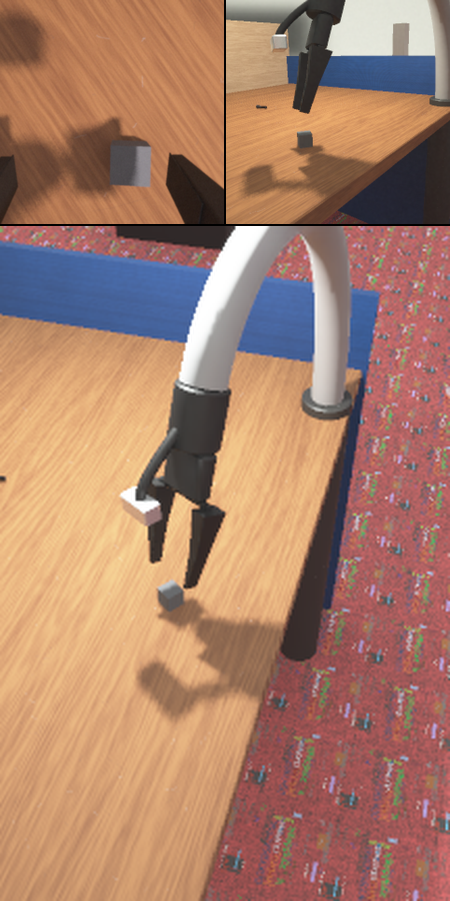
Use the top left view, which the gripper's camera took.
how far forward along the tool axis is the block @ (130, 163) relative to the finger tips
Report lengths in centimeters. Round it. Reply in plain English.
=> The approach depth from the fingertips to the block @ (130, 163) is about 4 cm.
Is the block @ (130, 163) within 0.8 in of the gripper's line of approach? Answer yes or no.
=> No.
